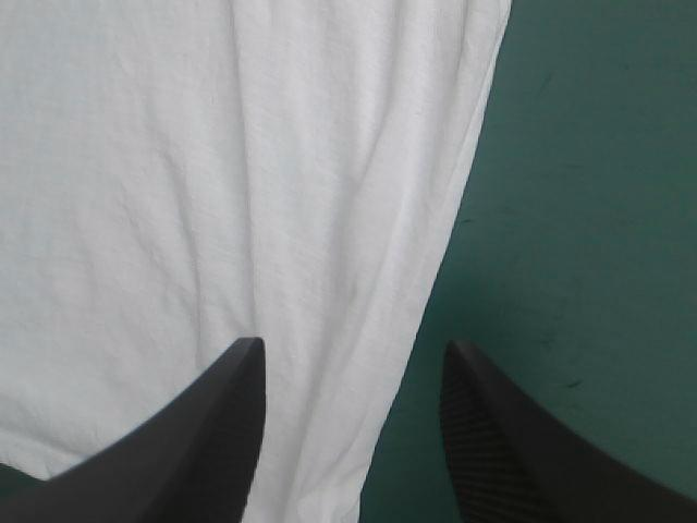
Is the surface at (63, 490) set back farther from the camera than the surface at (564, 265)? True or false? Answer: False.
How much distance separates the camera from the surface at (532, 491)? Give it in cm. Answer: Approximately 6.8 cm.
Range to the surface at (236, 439)? Give it in cm. Answer: Approximately 9.7 cm.
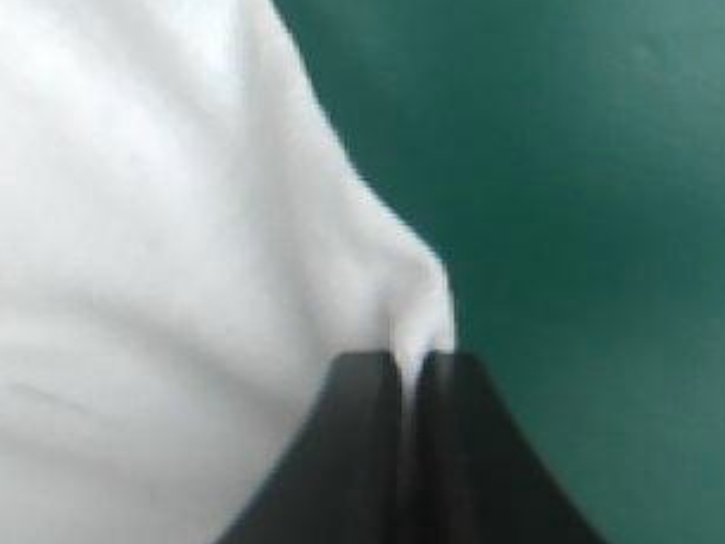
How much distance separates the camera from the surface at (671, 134)? Give it in cm. Answer: Approximately 14.1 cm.
Range to the surface at (614, 39)? Give it in cm. Answer: Approximately 13.7 cm.
